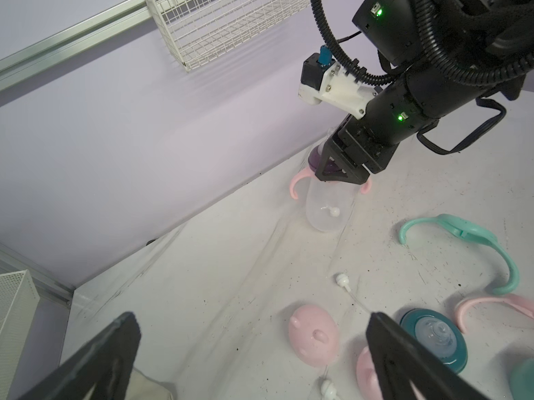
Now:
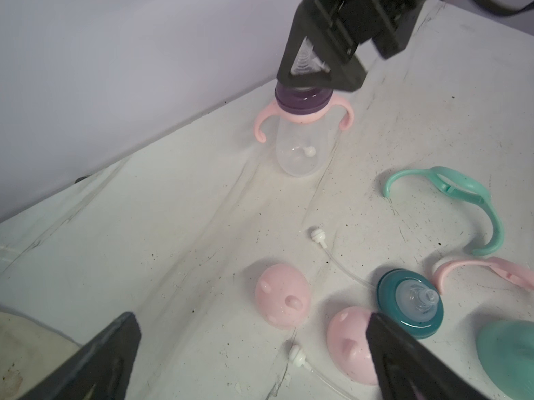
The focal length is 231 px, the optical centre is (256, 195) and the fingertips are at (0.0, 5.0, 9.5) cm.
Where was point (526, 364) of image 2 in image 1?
out of view
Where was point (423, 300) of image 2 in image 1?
[438, 333]
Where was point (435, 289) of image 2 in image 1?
[455, 326]
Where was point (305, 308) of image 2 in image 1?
[333, 344]
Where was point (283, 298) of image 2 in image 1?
[310, 331]
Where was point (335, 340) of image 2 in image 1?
[361, 372]
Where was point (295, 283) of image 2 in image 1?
[322, 319]
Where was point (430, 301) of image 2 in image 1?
[443, 333]
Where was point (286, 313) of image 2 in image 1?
[314, 345]
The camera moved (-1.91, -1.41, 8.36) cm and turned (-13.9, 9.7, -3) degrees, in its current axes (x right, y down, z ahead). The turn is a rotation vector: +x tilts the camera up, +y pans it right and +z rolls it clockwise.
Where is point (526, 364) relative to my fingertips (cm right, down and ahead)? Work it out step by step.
Same point in image 1: out of view, so can't triangulate
Depth ~ 19.9 cm
Right of the camera ~ 23.3 cm
Down from the camera ~ 13.7 cm
Offset = (right, down, depth) - fingertips = (23.3, 13.7, 19.9) - (0.0, 5.0, 9.5) = (23.3, 8.7, 10.4) cm
If I closed now, would that point be between the fingertips? no
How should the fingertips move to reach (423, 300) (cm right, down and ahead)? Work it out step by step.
Same point in image 1: (438, 333)
Lens distortion: small
Without the rotation = (438, 333) rotated by (13.9, -9.7, 3) degrees = (363, 263)
Disparity in x = 363 - 423 = -60 px
Pixels from centre = 363 - 256 = 107 px
Depth = (focal length * move right - pixels from centre * move ahead) / disparity = (231 * (-1.91) - 107 * 8.36) / (-60) = (-441.21 - 894.52) / (-60) = -1335.73 / (-60) = 22.3 cm
Right of the camera ~ 16.1 cm
Down from the camera ~ 9.6 cm
Offset = (right, down, depth) - fingertips = (16.1, 9.6, 22.3) - (0.0, 5.0, 9.5) = (16.1, 4.6, 12.8) cm
If I closed now, would that point be between the fingertips? no
